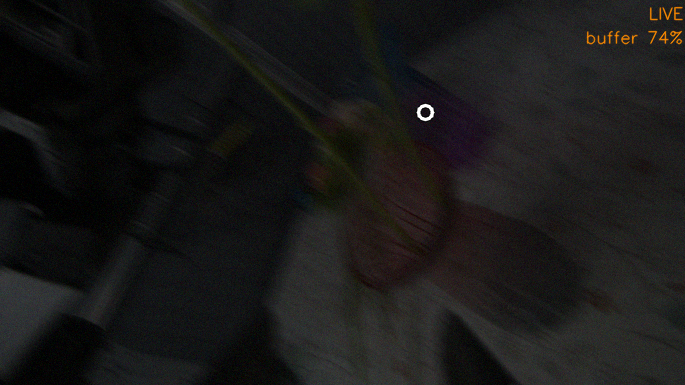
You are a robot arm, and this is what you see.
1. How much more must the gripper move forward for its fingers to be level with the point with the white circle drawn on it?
27.6 centimetres
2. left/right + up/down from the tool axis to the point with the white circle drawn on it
Right: 9.3 centimetres, up: 0.6 centimetres
